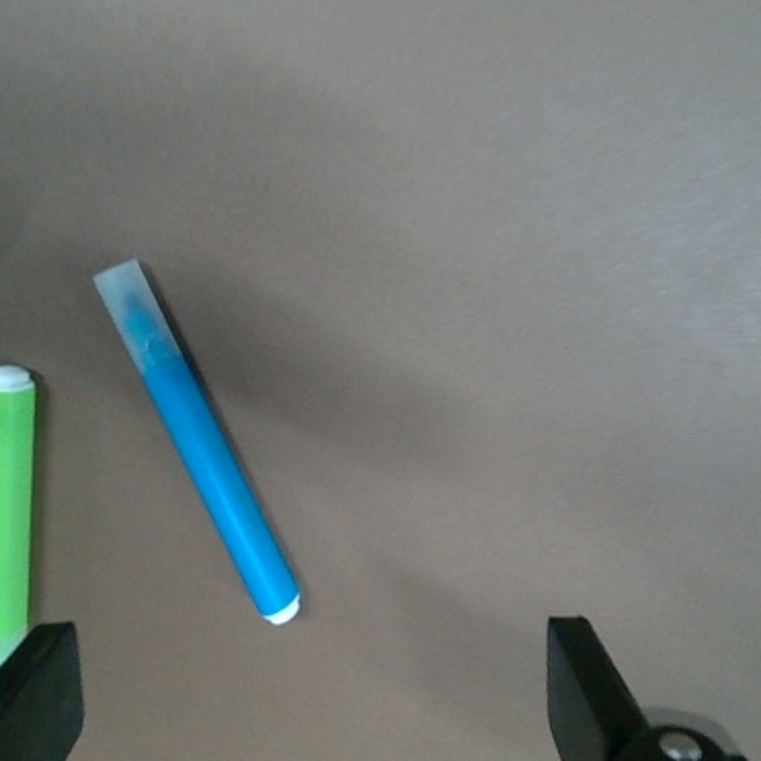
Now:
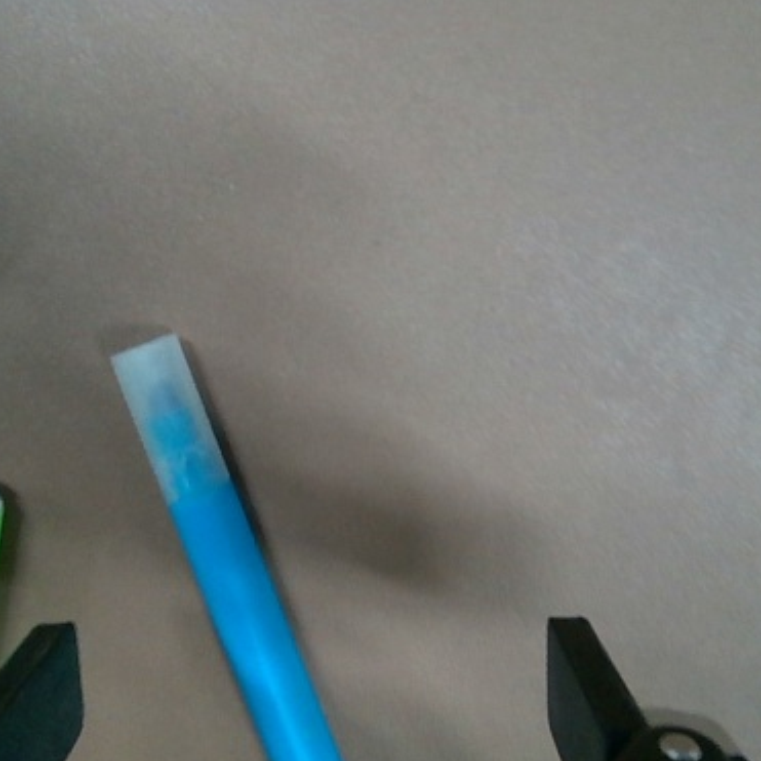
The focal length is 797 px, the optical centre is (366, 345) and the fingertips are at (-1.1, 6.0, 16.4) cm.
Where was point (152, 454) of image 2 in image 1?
[126, 340]
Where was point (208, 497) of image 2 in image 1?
[167, 369]
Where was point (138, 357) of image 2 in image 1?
[110, 276]
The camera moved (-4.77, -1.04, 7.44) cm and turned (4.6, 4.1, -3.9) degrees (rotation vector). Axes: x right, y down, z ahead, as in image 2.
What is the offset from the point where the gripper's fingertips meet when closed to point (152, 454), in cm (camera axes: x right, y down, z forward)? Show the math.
Match in image 1: (126, 340)
Lens distortion: small
Corrected for the turn = (126, 340) rotated by (-4.6, -4.1, 3.9) degrees = (61, 386)
Disparity in x = 61 - 152 = -91 px
Pixels from centre = 61 - 366 = -305 px
Depth = (focal length × move right - pixels from centre × move ahead) / disparity = (797 × (-4.77) - (-305) × 7.44) / (-91) = (-3801.69 - (-2269.2)) / (-91) = -1532.49 / (-91) = 16.8 cm
Right of the camera = (x - centre x) × depth / focal length = (152 - 366) × 16.8 / 797 = -4.5 cm
Down from the camera = (y - centre y) × depth / focal length = (454 - 345) × 16.8 / 797 = 2.3 cm
From the fingertips = (right, down, depth) - fingertips = (-4.5, 2.3, 16.8) - (-1.1, 6.0, 16.4) = (-3.4, -3.7, 0.4) cm
Between the fingers? no
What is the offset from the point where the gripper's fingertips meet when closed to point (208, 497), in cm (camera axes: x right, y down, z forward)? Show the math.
Match in image 1: (167, 369)
Lens distortion: small
Corrected for the turn = (167, 369) rotated by (-4.6, -4.1, 3.9) degrees = (101, 419)
Disparity in x = 101 - 208 = -107 px
Pixels from centre = 101 - 366 = -265 px
Depth = (focal length × move right - pixels from centre × move ahead) / disparity = (797 × (-4.77) - (-265) × 7.44) / (-107) = (-3801.69 - (-1971.6)) / (-107) = -1830.09 / (-107) = 17.1 cm
Right of the camera = (x - centre x) × depth / focal length = (208 - 366) × 17.1 / 797 = -3.4 cm
Down from the camera = (y - centre y) × depth / focal length = (497 - 345) × 17.1 / 797 = 3.3 cm
From the fingertips = (right, down, depth) - fingertips = (-3.4, 3.3, 17.1) - (-1.1, 6.0, 16.4) = (-2.3, -2.7, 0.7) cm
Between the fingers? no
